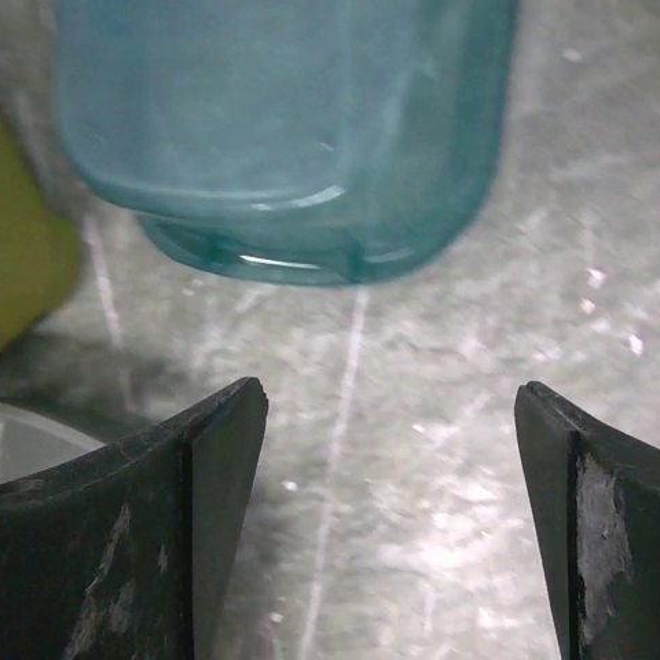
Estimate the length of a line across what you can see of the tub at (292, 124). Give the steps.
Real span: about 23.2 cm
Edges: (62, 143), (501, 143)
Span in the image = 501 - 62 = 439 px
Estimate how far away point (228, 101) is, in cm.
34.0
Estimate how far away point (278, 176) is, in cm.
33.3
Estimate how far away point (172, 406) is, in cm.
37.2
